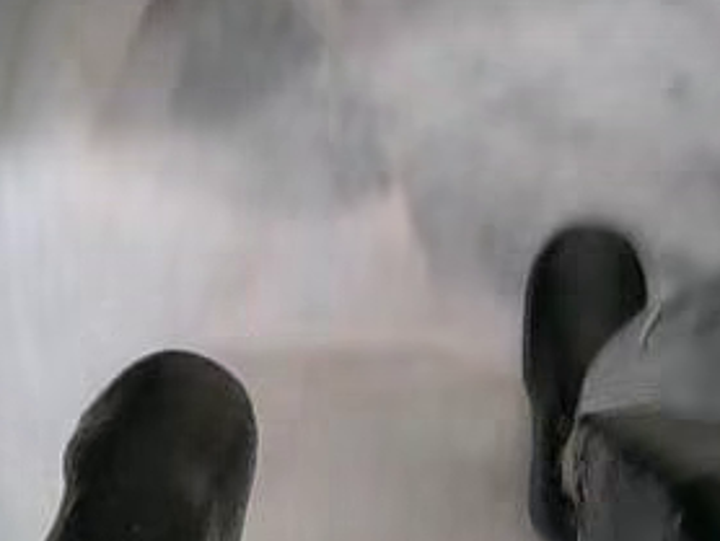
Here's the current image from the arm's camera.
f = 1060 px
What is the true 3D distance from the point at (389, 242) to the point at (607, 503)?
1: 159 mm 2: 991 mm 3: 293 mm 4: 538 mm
4
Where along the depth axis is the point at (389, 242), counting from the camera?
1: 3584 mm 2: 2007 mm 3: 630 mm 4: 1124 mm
3
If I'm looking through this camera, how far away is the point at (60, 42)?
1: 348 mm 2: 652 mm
2
